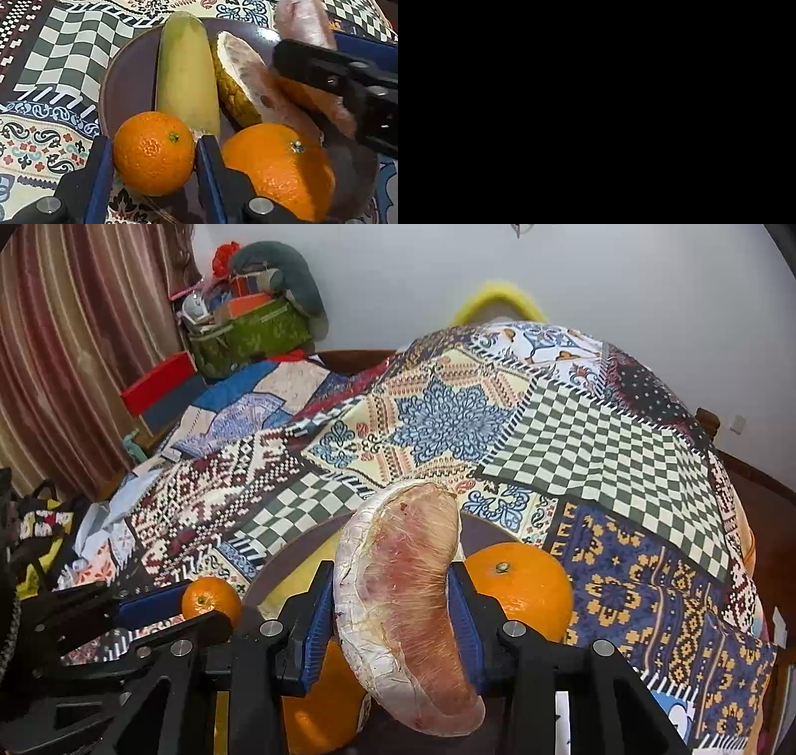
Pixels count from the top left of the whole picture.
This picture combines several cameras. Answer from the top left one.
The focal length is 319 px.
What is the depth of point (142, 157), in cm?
10.8
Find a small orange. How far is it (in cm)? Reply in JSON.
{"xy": [154, 153], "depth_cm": 10.9}
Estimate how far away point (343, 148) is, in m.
0.189
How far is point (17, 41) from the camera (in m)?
0.205
